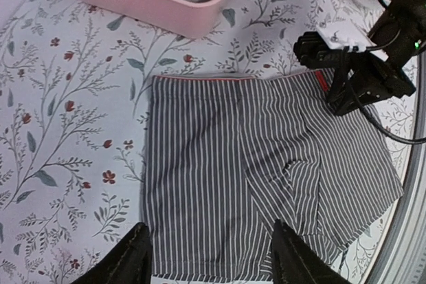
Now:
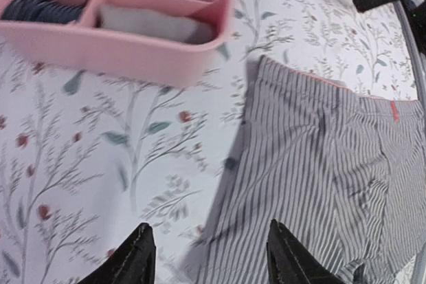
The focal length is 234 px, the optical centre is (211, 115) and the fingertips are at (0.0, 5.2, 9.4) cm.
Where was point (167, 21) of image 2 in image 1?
out of view
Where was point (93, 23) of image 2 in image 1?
out of view
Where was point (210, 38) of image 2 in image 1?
[209, 0]
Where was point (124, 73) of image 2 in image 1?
[152, 21]
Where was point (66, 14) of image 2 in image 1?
out of view
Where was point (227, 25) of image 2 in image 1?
out of view
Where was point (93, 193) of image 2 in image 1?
[108, 98]
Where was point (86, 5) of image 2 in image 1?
out of view
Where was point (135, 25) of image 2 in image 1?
out of view
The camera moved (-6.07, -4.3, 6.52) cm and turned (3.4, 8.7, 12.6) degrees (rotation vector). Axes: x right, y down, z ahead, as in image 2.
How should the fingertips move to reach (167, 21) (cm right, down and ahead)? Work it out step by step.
Match in image 1: out of view, so can't triangulate
Estimated depth ≈ 17.9 cm
Right of the camera ≈ -3.5 cm
Down from the camera ≈ -7.7 cm
From the fingertips = (right, down, depth) - fingertips = (-3.5, -7.7, 17.9) - (0.0, 5.2, 9.4) = (-3.5, -12.9, 8.5) cm
Between the fingers? no
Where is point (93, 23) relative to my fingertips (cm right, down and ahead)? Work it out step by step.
Match in image 1: out of view, so can't triangulate
Estimated depth ≈ 16.9 cm
Right of the camera ≈ -9.8 cm
Down from the camera ≈ -7.7 cm
From the fingertips = (right, down, depth) - fingertips = (-9.8, -7.7, 16.9) - (0.0, 5.2, 9.4) = (-9.8, -12.9, 7.5) cm
Between the fingers? no
